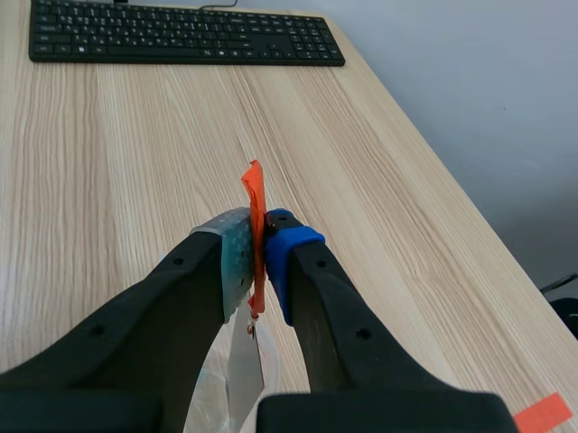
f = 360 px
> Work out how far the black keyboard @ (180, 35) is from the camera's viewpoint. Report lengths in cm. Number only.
47.1
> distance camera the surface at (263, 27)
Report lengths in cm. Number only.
52.5
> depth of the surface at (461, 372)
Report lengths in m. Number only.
0.302
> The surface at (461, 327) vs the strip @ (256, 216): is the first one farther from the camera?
Yes
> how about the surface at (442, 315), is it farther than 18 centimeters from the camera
Yes
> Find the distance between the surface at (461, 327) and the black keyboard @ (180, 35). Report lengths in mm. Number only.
486
